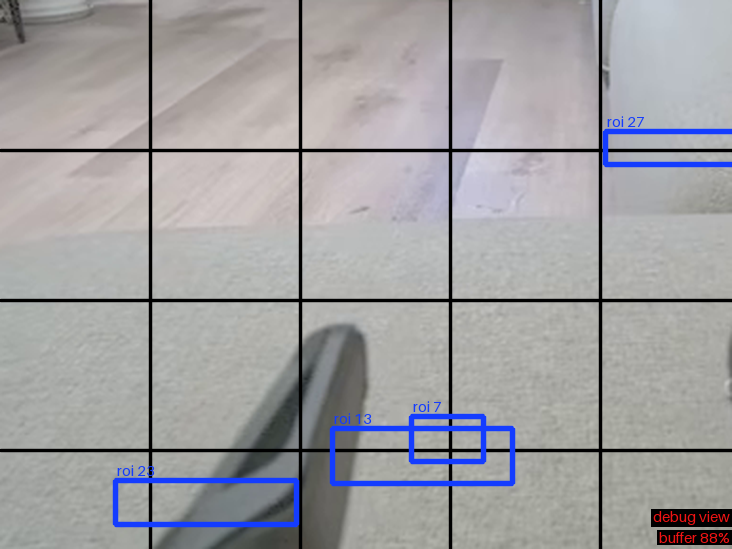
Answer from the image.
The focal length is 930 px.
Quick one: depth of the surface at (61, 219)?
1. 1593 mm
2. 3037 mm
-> 1.
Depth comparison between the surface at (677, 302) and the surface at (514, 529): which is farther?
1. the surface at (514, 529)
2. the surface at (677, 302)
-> 2.
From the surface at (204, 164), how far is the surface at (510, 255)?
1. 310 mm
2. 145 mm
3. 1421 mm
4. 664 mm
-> 3.
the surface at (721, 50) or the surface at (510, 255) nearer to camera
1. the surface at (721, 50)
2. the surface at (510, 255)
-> 2.
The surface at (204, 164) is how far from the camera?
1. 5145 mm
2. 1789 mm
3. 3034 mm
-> 2.
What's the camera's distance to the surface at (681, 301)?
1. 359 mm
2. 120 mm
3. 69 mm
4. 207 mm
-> 1.
